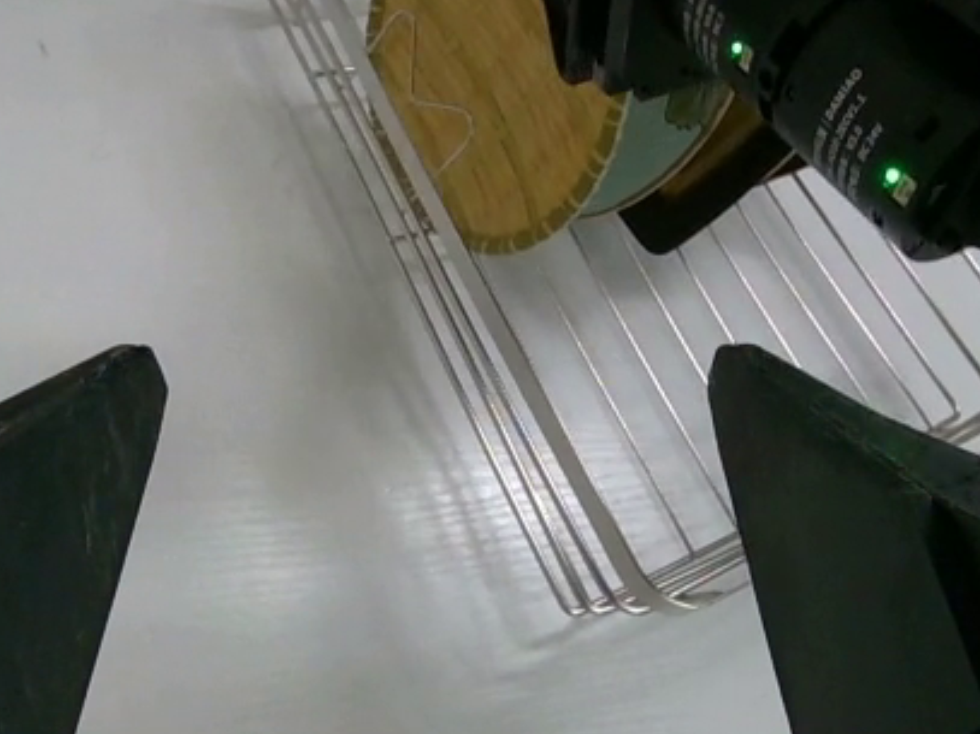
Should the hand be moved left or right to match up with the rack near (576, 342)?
Right for the rack near (576, 342).

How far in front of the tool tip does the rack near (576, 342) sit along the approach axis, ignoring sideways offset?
Roughly 0.19m.

